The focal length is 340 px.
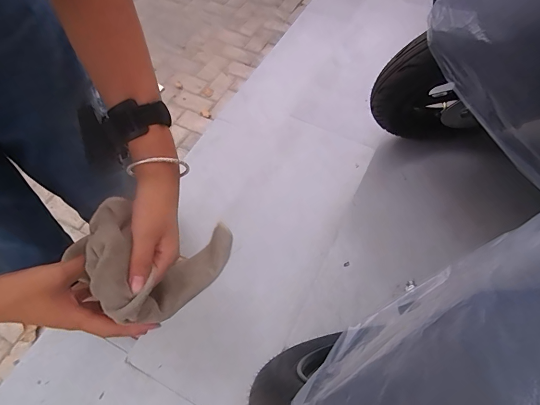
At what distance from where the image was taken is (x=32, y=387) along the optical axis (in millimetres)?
880

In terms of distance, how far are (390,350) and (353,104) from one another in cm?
98.7

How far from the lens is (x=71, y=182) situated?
2.031 ft

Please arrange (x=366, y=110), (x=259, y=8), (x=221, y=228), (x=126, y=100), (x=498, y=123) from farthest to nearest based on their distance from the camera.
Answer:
(x=259, y=8) > (x=366, y=110) > (x=498, y=123) > (x=221, y=228) > (x=126, y=100)

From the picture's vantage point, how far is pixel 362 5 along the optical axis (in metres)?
1.640

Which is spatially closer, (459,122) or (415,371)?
(415,371)

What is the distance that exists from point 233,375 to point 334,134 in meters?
0.727

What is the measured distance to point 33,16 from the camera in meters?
0.448

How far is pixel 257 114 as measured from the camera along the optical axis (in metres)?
1.308

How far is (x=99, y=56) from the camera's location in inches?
12.87

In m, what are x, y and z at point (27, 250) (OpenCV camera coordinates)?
(-0.418, 0.083, 0.609)

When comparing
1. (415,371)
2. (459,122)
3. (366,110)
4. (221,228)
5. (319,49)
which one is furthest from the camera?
(319,49)

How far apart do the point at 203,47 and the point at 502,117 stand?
5.553 feet

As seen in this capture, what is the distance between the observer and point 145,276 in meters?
0.329

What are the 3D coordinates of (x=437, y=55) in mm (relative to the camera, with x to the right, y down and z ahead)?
(254, -223, 508)

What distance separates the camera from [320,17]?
1645 mm

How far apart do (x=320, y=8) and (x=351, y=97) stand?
0.907 meters

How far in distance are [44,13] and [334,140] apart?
777 millimetres

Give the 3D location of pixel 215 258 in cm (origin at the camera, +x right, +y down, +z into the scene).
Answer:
(-6.8, 7.0, 43.4)

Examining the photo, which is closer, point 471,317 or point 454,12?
point 471,317

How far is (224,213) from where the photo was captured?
1.050 metres

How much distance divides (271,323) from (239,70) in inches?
53.74

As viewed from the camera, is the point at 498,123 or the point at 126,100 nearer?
the point at 126,100
